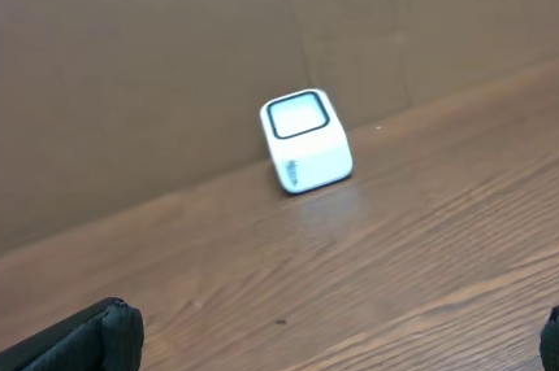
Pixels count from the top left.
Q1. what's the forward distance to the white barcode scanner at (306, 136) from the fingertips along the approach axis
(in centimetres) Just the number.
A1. 39.8

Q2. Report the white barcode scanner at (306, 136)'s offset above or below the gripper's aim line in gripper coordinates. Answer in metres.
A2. down by 0.107

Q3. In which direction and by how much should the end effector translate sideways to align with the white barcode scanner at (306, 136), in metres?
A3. left by 0.038

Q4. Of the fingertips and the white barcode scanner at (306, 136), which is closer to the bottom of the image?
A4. the fingertips

